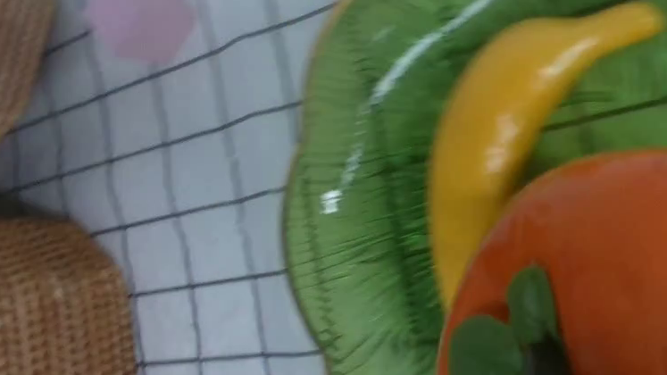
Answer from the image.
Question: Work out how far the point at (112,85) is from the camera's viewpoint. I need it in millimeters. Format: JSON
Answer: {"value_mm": 498}

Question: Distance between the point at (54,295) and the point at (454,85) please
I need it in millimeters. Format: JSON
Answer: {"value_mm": 258}

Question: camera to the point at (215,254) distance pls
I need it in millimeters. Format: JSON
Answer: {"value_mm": 440}

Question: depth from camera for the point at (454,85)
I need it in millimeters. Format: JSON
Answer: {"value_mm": 320}

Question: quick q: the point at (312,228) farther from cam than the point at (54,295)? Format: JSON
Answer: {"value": false}

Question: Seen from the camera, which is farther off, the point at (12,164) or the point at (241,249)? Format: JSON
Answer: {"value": "point at (12,164)"}

